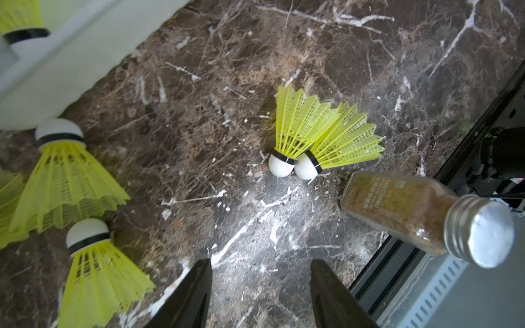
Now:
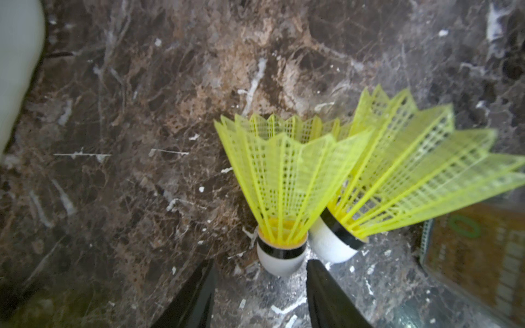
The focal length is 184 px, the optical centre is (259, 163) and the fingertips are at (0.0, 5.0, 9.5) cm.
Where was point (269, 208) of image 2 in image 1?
[292, 130]
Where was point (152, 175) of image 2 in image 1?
[221, 101]
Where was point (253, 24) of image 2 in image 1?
[300, 50]
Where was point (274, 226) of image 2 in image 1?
[288, 142]
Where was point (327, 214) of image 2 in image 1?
[309, 152]
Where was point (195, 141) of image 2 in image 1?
[251, 93]
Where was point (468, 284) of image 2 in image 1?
[357, 203]
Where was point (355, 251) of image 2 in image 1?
[317, 174]
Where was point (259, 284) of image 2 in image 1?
[258, 185]
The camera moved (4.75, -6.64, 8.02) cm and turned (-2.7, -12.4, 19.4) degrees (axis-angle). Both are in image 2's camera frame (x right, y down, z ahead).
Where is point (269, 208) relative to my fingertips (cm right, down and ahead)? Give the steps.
In image 1: (292, 130)
Lens distortion: small
With the camera's turn undone = (292, 130) rotated by (2.7, 12.4, -19.4) degrees = (320, 102)
Disparity in y = 102 - 208 = -106 px
Pixels from centre = 102 - 163 = -61 px
Depth = (focal length * move down - pixels from centre * move ahead) / disparity = (184 * (-6.64) - (-61) * 8.02) / (-106) = (-1221.76 - (-489.22)) / (-106) = -732.54 / (-106) = 6.9 cm
Right of the camera = (x - centre x) * depth / focal length = (269 - 259) * 6.9 / 184 = 0.4 cm
Down from the camera = (y - centre y) * depth / focal length = (208 - 163) * 6.9 / 184 = 1.7 cm
From the fingertips = (right, down, depth) - fingertips = (0.4, 1.7, 6.9) - (0.0, 5.0, 9.5) = (0.4, -3.3, -2.6) cm
Would closing now pinch that exact spot? no
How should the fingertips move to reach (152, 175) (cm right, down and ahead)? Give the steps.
In image 1: (221, 101)
Lens distortion: small
With the camera's turn undone = (221, 101) rotated by (2.7, 12.4, -19.4) degrees = (241, 103)
Disparity in x = 241 - 152 = 89 px
Pixels from centre = 241 - 259 = -18 px
Depth = (focal length * move right - pixels from centre * move ahead) / disparity = (184 * 4.75 - (-18) * 8.02) / 89 = (874 - (-144.36)) / 89 = 1018.36 / 89 = 11.4 cm
Right of the camera = (x - centre x) * depth / focal length = (152 - 259) * 11.4 / 184 = -6.6 cm
Down from the camera = (y - centre y) * depth / focal length = (175 - 163) * 11.4 / 184 = 0.7 cm
From the fingertips = (right, down, depth) - fingertips = (-6.6, 0.7, 11.4) - (0.0, 5.0, 9.5) = (-6.6, -4.3, 1.9) cm
Would closing now pinch that exact spot? no
